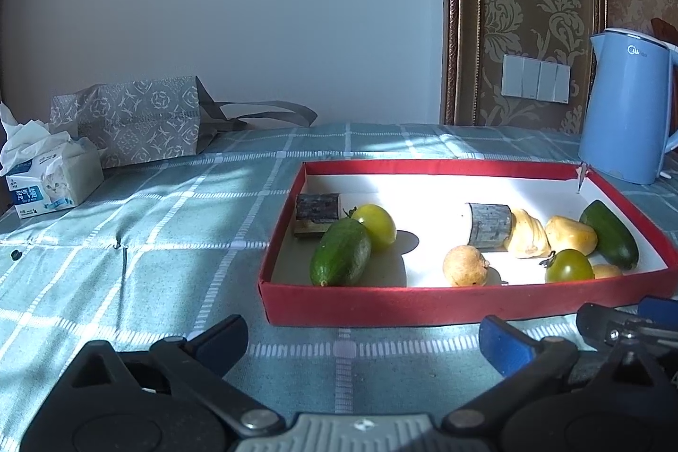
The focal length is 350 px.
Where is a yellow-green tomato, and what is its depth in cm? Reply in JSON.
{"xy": [375, 226], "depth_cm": 24.3}
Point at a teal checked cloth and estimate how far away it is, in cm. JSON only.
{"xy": [139, 263], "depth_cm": 24.6}
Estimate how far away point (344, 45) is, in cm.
63.0
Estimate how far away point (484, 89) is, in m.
0.646
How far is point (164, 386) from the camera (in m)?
0.080
